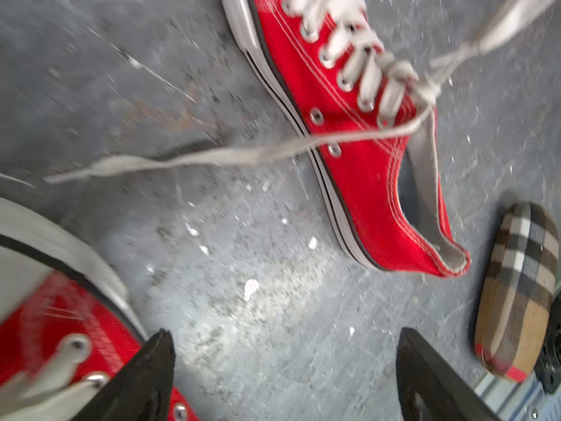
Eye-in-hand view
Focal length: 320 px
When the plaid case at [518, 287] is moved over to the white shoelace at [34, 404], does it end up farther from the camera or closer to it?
Closer

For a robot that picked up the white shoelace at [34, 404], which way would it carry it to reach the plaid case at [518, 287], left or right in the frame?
Right

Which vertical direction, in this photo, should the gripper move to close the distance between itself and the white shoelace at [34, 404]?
Down

